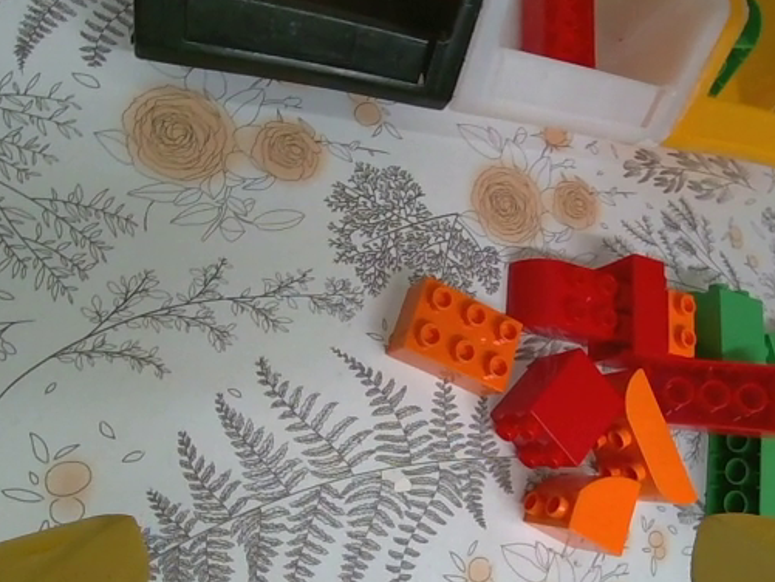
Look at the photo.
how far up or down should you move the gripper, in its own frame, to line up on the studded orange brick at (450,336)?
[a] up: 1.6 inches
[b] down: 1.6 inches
[b]
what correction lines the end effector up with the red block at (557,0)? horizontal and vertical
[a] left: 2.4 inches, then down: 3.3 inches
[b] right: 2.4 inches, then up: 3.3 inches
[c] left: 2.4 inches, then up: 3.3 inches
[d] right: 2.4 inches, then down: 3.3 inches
[b]
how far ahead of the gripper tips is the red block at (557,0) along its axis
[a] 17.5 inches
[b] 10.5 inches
[b]
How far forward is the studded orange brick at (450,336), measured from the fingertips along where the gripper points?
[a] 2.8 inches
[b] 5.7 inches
[b]
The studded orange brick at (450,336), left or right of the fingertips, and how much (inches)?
right: 0.2 inches
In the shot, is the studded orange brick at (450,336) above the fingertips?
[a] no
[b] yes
[b]
